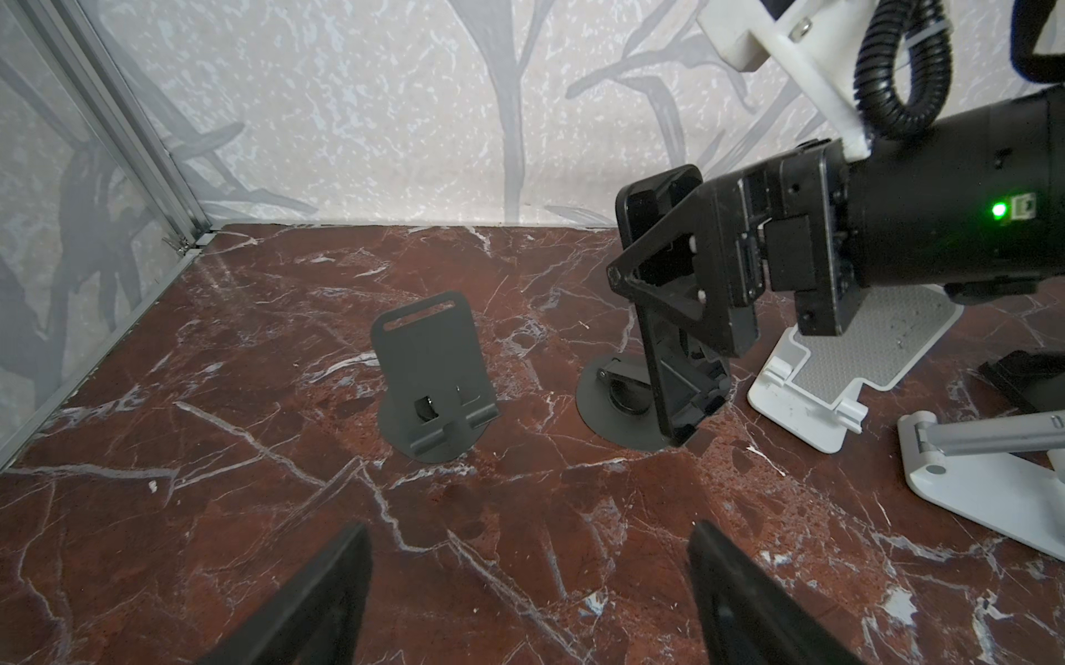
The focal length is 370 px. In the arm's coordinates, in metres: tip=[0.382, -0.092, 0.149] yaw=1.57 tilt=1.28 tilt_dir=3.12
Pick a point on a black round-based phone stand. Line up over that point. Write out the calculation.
Black round-based phone stand: at (610, 414)
Where the gripper would land: (518, 644)
Offset right in the image ≈ 0.068 m
Offset up in the image ≈ 0.128 m
Image right, in the arm's axes = (cos(yaw), sin(yaw)) = (cos(1.57), sin(1.57)) = (0.001, 1.000)
Image up, in the arm's axes = (-sin(yaw), cos(yaw)) = (-1.000, 0.001)
Move = offset right × image right + offset up × image up = 0.068 × (0.001, 1.000) + 0.128 × (-1.000, 0.001) = (-0.128, 0.068) m
New position = tip + move = (0.382, -0.092) + (-0.128, 0.068) = (0.254, -0.024) m
Distance to move = √((-0.128)² + 0.068²) = 0.145 m
Lined up already (within 0.02 m)? 0.145 ≥ 0.02, so no
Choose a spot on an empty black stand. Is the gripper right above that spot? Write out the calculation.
Empty black stand: at (429, 368)
Where the gripper would land: (518, 644)
Offset right in the image ≈ -0.056 m
Offset up in the image ≈ 0.111 m
Image right, in the arm's axes = (cos(yaw), sin(yaw)) = (cos(1.57), sin(1.57)) = (0.001, 1.000)
Image up, in the arm's axes = (-sin(yaw), cos(yaw)) = (-1.000, 0.001)
Move = offset right × image right + offset up × image up = -0.056 × (0.001, 1.000) + 0.111 × (-1.000, 0.001) = (-0.111, -0.056) m
New position = tip + move = (0.382, -0.092) + (-0.111, -0.056) = (0.271, -0.148) m
Distance to move = √((-0.111)² + (-0.056)²) = 0.124 m
Lined up (within 0.02 m)? 0.124 ≥ 0.02, so no
